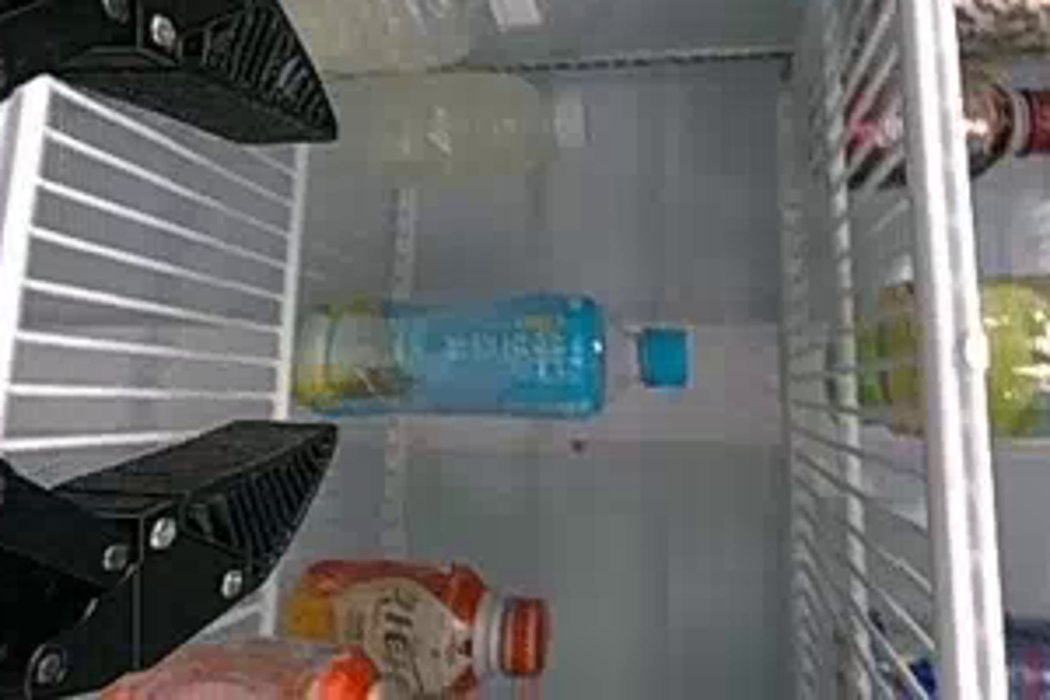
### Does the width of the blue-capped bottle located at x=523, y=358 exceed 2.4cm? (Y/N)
Y.

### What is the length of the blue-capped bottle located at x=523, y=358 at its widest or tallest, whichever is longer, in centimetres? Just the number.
20.3

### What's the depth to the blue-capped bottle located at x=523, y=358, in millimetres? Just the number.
375

